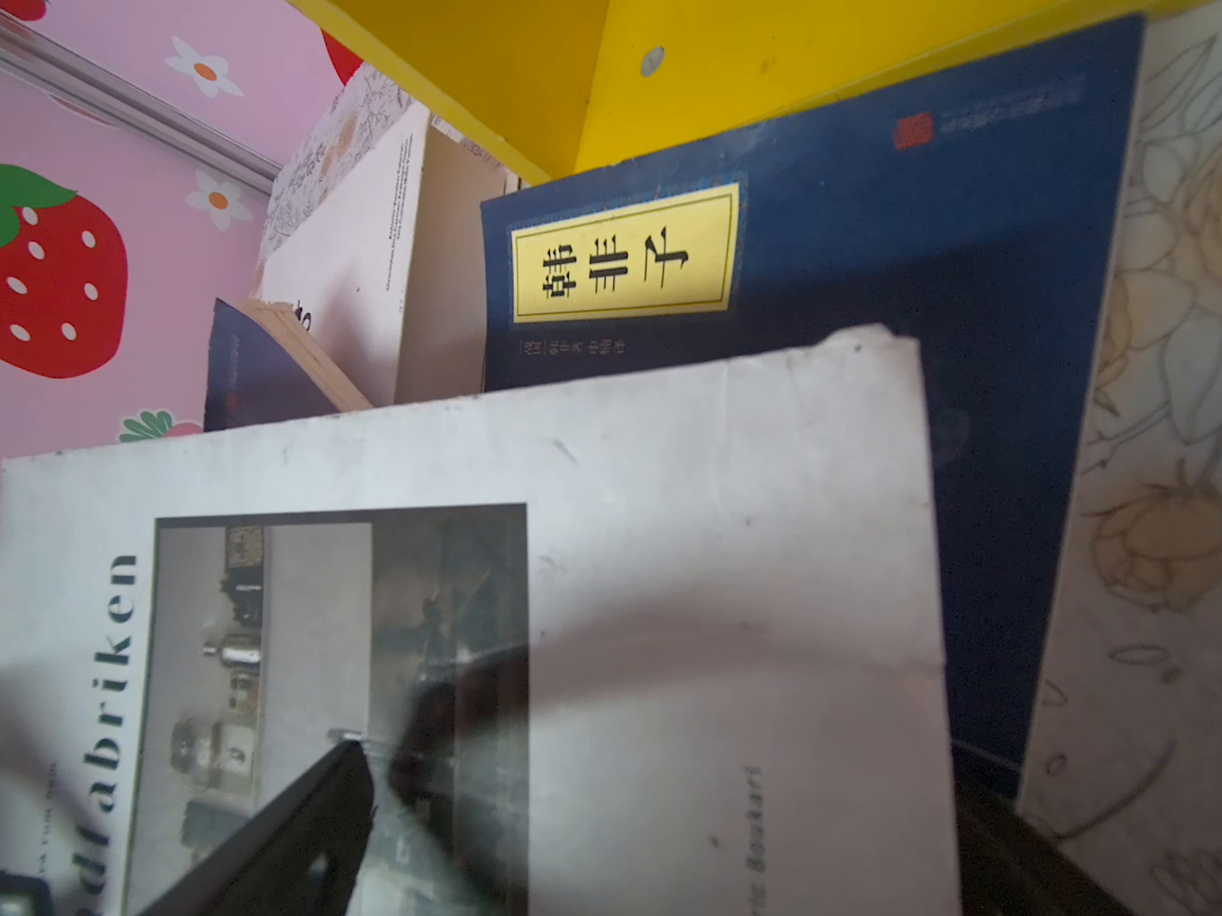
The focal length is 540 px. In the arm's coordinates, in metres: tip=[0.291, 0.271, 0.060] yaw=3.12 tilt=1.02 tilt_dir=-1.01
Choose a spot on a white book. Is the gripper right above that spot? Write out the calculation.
White book: at (703, 513)
Going straight down, the gripper lands at: (627, 773)
Offset right in the image ≈ 0.024 m
Offset up in the image ≈ 0.038 m
Image right, in the arm's axes = (cos(yaw), sin(yaw)) = (cos(3.12), sin(3.12)) = (-1.000, 0.022)
Image up, in the arm's axes = (-sin(yaw), cos(yaw)) = (-0.022, -1.000)
Move = offset right × image right + offset up × image up = 0.024 × (-1.000, 0.022) + 0.038 × (-0.022, -1.000) = (-0.025, -0.037) m
Goal = tip + move = (0.291, 0.271) + (-0.025, -0.037) = (0.266, 0.234) m
Length of the move = √((-0.025)² + (-0.037)²) = 0.045 m
Lined up (within 0.02 m)? 0.045 ≥ 0.02, so no
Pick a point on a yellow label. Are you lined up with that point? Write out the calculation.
Yellow label: at (627, 254)
Going straight down, the gripper lands at: (627, 773)
Offset right in the image ≈ -0.018 m
Offset up in the image ≈ 0.124 m
Image right, in the arm's axes = (cos(yaw), sin(yaw)) = (cos(3.12), sin(3.12)) = (-1.000, 0.022)
Image up, in the arm's axes = (-sin(yaw), cos(yaw)) = (-0.022, -1.000)
Move = offset right × image right + offset up × image up = -0.018 × (-1.000, 0.022) + 0.124 × (-0.022, -1.000) = (0.015, -0.124) m
Goal = tip + move = (0.291, 0.271) + (0.015, -0.124) = (0.306, 0.147) m
Length of the move = √(0.015² + (-0.124)²) = 0.125 m
Lined up (within 0.02 m)? 0.125 ≥ 0.02, so no
